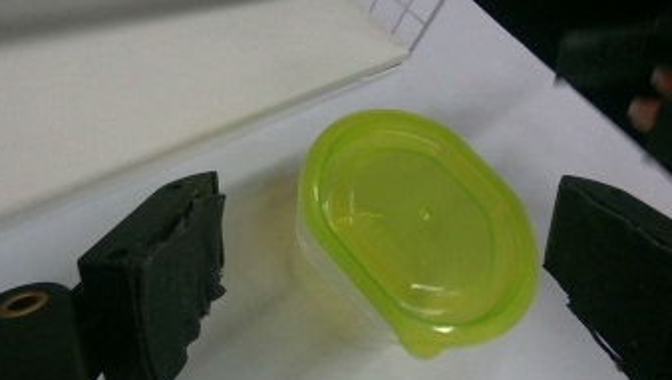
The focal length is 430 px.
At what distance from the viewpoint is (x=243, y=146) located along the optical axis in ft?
0.766

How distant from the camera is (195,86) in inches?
8.85

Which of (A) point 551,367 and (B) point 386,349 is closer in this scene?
(B) point 386,349

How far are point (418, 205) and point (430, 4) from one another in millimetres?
317

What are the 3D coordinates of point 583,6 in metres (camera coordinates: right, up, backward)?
(0.296, 0.219, -0.503)

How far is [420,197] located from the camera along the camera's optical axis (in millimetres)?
185

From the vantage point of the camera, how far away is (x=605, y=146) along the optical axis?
16.24 inches

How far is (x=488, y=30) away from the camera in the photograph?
453 mm

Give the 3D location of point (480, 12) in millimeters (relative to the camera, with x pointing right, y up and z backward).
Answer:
(160, 196, -470)

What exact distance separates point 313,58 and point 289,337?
17.4cm

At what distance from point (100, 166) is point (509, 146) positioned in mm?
287

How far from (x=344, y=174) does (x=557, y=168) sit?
25.5 centimetres

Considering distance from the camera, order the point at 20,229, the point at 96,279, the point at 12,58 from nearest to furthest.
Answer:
the point at 96,279, the point at 20,229, the point at 12,58

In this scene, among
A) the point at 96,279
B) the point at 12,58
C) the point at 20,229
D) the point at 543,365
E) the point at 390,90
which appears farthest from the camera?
the point at 390,90

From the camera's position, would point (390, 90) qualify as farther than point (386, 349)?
Yes

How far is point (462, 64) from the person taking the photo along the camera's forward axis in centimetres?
38.5

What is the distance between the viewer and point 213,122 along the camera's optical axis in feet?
0.712

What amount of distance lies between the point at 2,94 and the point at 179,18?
10.2 cm

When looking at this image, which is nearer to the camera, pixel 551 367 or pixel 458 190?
pixel 458 190

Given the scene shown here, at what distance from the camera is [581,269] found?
8.3 cm

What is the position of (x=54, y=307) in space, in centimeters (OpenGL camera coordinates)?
(-4.1, -1.7, -6.3)

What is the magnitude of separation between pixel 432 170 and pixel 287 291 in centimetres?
8.6

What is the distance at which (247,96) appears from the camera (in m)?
0.236
